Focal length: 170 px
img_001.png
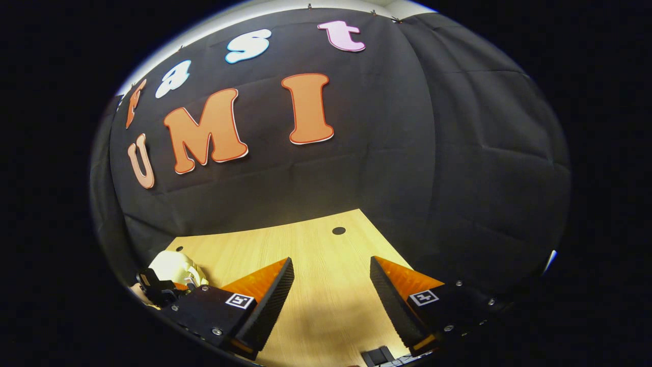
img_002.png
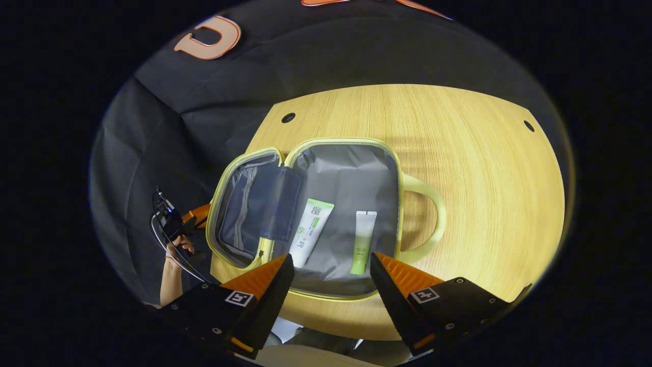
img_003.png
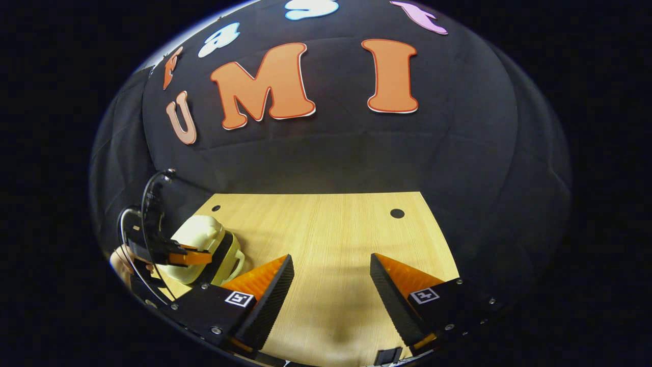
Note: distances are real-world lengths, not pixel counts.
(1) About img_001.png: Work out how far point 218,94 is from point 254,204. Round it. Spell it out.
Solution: Fifty-three centimetres.
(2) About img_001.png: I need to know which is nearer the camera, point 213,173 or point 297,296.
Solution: Point 297,296.
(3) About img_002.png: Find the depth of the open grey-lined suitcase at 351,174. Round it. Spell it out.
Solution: Thirty-four centimetres.
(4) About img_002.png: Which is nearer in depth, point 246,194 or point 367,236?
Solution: Point 367,236.
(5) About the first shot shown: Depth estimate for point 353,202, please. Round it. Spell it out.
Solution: Seventy-five centimetres.
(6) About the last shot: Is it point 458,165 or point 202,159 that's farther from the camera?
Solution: Point 202,159.
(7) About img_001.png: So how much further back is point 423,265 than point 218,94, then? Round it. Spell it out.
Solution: Thirty-six centimetres.
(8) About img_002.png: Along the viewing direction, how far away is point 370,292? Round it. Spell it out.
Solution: Nineteen centimetres.
